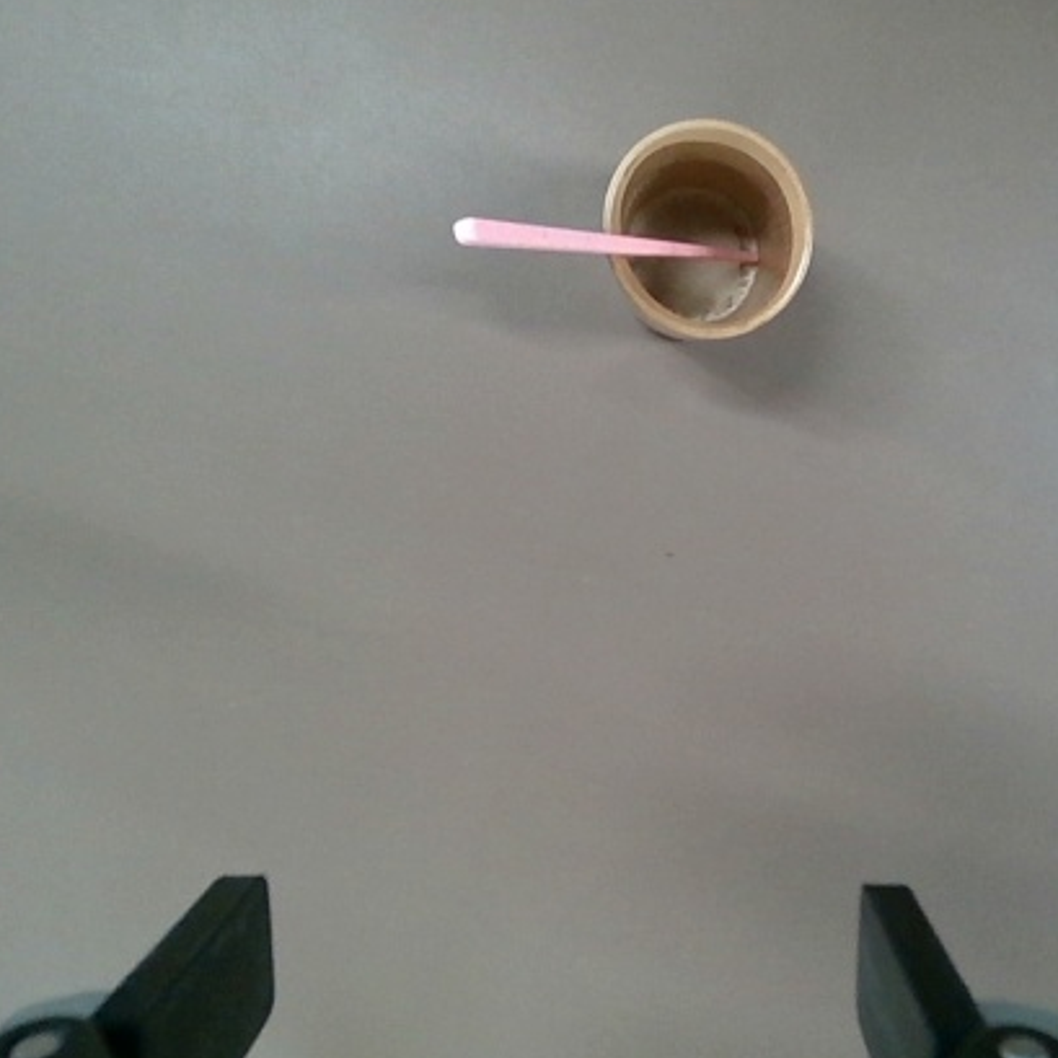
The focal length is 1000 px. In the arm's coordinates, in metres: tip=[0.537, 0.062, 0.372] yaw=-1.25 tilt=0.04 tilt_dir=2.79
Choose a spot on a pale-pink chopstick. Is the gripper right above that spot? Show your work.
Pale-pink chopstick: at (492, 234)
Where the gripper would land: (630, 550)
Offset right in the picture ≈ -0.038 m
Offset up in the picture ≈ 0.136 m
Picture right, in the arm's axes = (cos(yaw), sin(yaw)) = (cos(-1.25), sin(-1.25)) = (0.315, -0.949)
Picture up, in the arm's axes = (-sin(yaw), cos(yaw)) = (0.949, 0.315)
Move = offset right × picture right + offset up × picture up = -0.038 × (0.315, -0.949) + 0.136 × (0.949, 0.315) = (0.117, 0.079) m
New position = tip + move = (0.537, 0.062) + (0.117, 0.079) = (0.654, 0.141) m
Distance to move = √(0.117² + 0.079²) = 0.141 m
Lined up (within 0.02 m)? 0.141 ≥ 0.02, so no
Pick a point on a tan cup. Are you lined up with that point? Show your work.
Tan cup: at (704, 182)
Where the gripper would land: (630, 550)
Offset right in the picture ≈ 0.039 m
Offset up in the picture ≈ 0.180 m
Picture right, in the arm's axes = (cos(yaw), sin(yaw)) = (cos(-1.25), sin(-1.25)) = (0.315, -0.949)
Picture up, in the arm's axes = (-sin(yaw), cos(yaw)) = (0.949, 0.315)
Move = offset right × picture right + offset up × picture up = 0.039 × (0.315, -0.949) + 0.180 × (0.949, 0.315) = (0.183, 0.020) m
New position = tip + move = (0.537, 0.062) + (0.183, 0.020) = (0.720, 0.082) m
Distance to move = √(0.183² + 0.020²) = 0.184 m
Lined up (within 0.02 m)? 0.184 ≥ 0.02, so no
